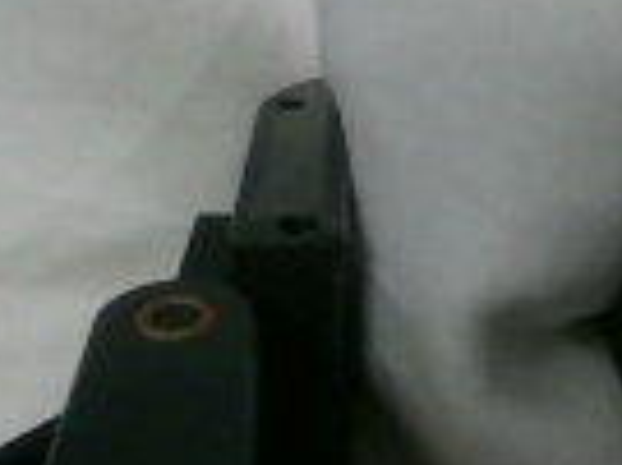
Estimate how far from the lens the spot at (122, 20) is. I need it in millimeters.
108 millimeters.
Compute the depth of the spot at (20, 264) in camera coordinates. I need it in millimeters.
111 millimeters.
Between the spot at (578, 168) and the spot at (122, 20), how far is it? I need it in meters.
0.055 meters.
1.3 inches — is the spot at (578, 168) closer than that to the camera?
No.
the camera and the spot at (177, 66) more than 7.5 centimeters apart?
Yes.
